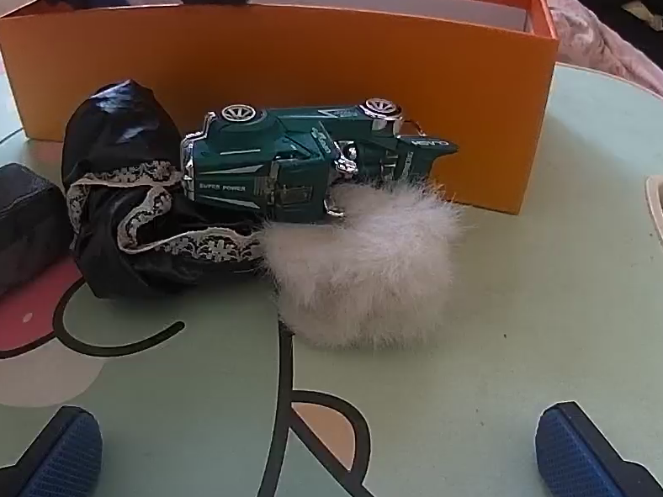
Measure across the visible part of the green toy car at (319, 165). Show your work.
True size ≈ 3.2 cm
Opposite edges: (316, 107), (322, 222)
Size in the image = √((322 - 316)² + (222 - 107)²) = 115 px
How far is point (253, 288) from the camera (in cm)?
16.0
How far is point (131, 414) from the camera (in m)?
0.12
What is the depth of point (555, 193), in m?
0.21
